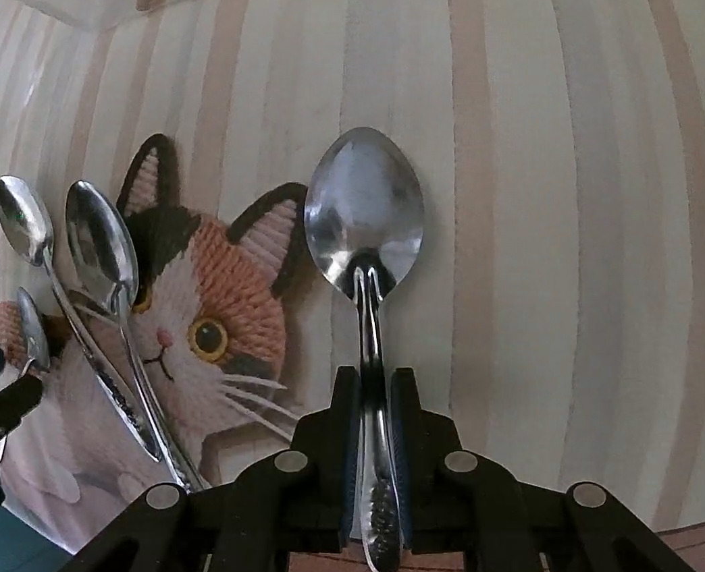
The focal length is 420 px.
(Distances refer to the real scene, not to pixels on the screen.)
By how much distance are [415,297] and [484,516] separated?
0.310 feet

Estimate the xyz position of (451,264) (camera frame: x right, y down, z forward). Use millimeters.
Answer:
(35, -8, 144)

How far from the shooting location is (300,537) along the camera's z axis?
0.208ft

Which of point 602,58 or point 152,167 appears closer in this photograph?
point 602,58

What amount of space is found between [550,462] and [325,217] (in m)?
0.124

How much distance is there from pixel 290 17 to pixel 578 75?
0.421 ft

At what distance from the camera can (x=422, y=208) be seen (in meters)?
0.138

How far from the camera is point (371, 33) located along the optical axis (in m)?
0.150

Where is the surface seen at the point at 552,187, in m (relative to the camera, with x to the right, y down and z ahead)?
(0.071, -0.035, 0.134)

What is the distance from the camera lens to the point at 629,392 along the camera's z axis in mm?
126

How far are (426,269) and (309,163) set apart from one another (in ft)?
0.203

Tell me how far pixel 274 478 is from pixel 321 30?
171 mm

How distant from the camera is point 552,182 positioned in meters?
0.133

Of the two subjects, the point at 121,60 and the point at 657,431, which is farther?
the point at 121,60

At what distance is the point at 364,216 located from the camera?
0.136m

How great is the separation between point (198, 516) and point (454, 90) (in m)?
0.155

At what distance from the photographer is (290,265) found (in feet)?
0.527

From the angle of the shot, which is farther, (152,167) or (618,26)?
(152,167)

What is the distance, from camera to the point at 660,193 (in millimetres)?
123

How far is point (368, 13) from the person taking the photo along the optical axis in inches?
5.90

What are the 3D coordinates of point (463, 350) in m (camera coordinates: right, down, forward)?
(0.039, 0.023, 0.143)
